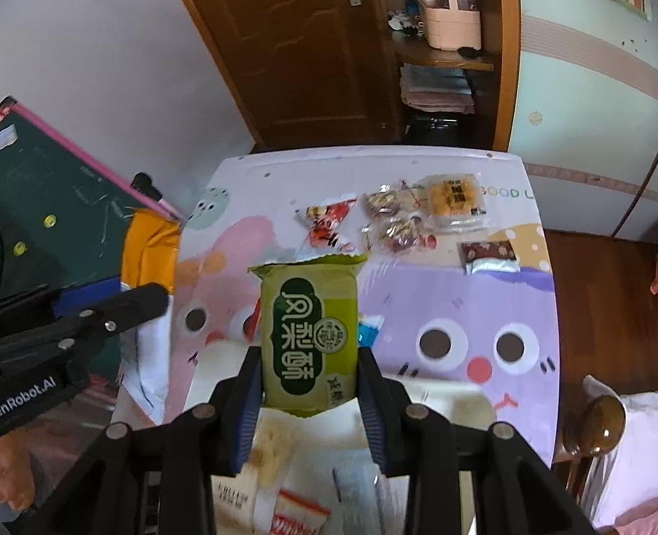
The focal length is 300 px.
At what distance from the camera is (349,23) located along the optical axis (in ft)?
3.227

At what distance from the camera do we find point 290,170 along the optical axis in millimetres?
570

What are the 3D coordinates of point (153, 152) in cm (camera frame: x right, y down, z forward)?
(-70.1, -47.5, 99.0)

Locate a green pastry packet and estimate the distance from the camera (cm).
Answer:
[308, 326], 10.9 cm

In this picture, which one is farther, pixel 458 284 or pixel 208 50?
pixel 208 50

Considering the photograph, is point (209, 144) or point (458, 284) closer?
point (458, 284)

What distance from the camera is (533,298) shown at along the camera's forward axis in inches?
13.10

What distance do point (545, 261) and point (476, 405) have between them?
24.4 cm

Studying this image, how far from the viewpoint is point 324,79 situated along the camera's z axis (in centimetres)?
128.4

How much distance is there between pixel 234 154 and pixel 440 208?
4.736 ft

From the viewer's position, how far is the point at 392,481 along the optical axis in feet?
0.726

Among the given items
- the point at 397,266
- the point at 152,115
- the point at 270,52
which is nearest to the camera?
the point at 397,266

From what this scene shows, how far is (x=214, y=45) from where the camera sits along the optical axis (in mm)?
1139

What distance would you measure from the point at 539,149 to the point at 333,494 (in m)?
1.092

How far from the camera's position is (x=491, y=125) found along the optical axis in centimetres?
77.7

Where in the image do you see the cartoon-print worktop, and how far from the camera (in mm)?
(477, 302), 352 mm

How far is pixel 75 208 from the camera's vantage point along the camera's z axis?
519 mm

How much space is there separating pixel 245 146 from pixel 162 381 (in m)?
1.738

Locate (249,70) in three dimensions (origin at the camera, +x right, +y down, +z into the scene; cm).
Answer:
(-40.0, -105.1, 128.2)
